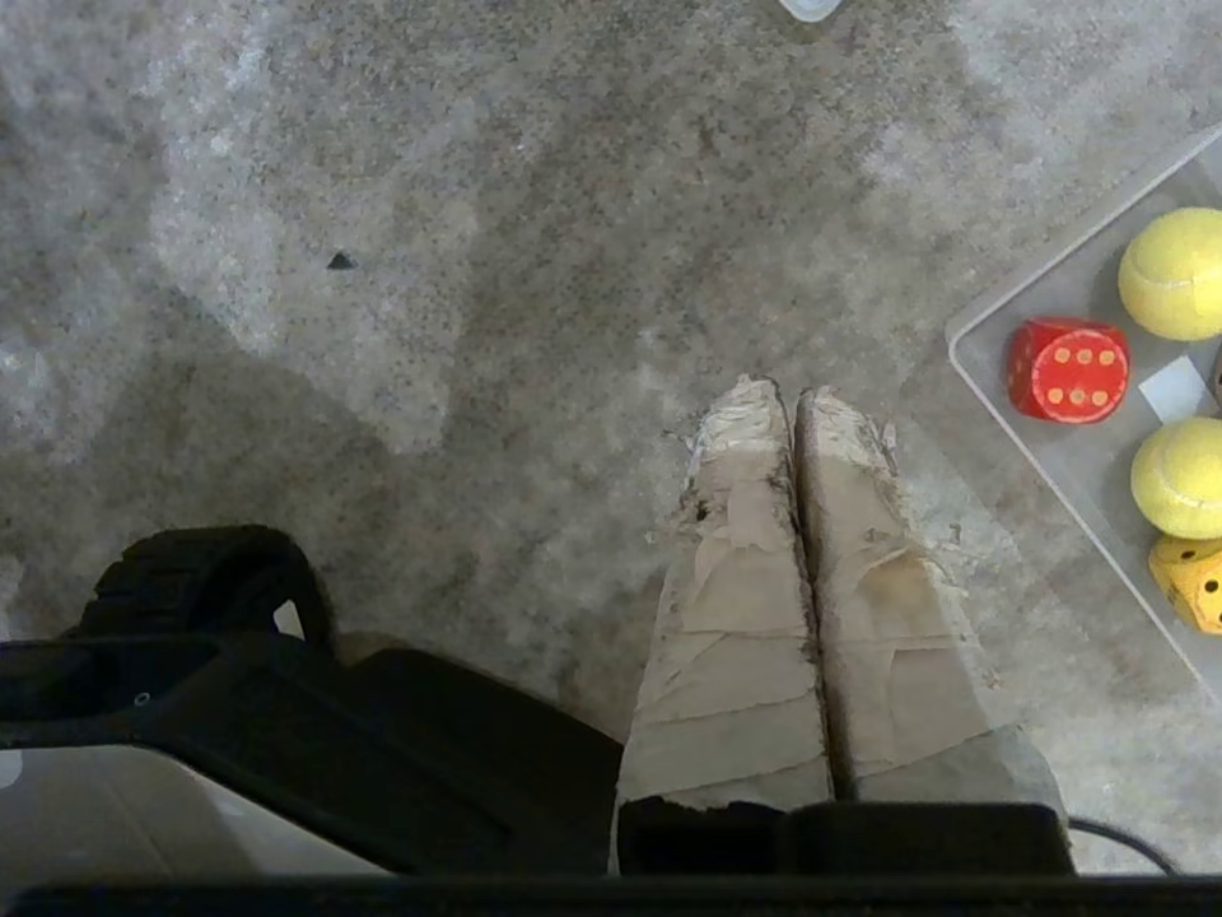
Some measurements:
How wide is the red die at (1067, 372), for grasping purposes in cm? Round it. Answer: approximately 6 centimetres
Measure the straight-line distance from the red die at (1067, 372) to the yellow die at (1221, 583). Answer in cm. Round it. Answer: approximately 14 centimetres
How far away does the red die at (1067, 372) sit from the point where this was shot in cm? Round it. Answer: approximately 40 centimetres
